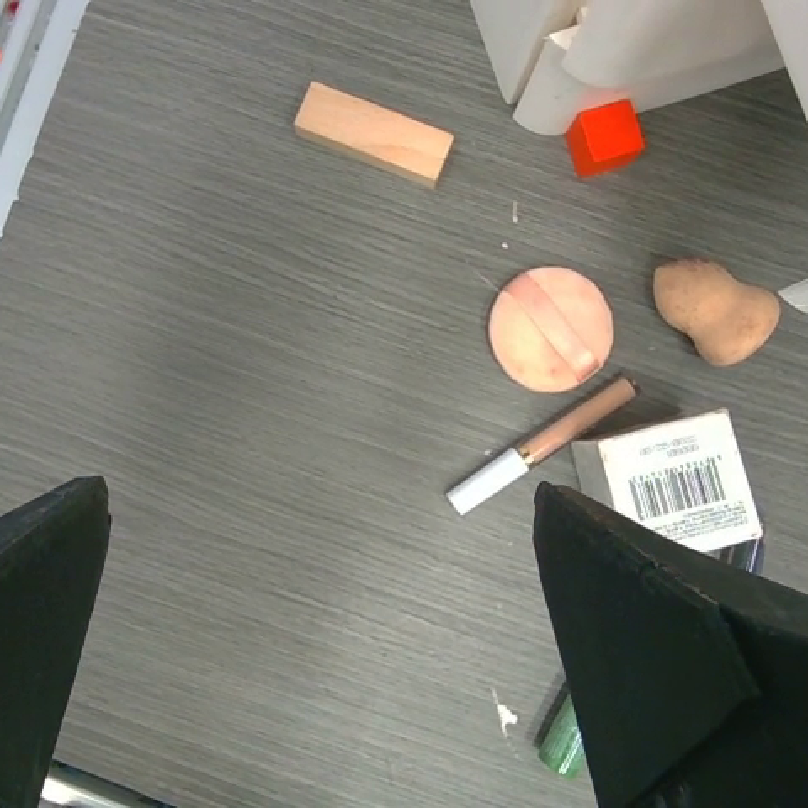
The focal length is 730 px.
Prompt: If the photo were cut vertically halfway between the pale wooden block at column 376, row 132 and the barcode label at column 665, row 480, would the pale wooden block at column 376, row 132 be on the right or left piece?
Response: Left.

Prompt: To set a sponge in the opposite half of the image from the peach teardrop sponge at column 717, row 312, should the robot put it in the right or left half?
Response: Left.

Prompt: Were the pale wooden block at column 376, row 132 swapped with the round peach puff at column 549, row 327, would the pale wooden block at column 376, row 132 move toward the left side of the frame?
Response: No.

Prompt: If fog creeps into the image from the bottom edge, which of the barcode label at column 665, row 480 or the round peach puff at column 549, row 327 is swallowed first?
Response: The barcode label.

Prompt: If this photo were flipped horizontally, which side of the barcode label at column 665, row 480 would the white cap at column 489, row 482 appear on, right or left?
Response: Right.

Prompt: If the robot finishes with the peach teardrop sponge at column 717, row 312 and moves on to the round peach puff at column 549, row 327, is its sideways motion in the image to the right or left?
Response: Left.

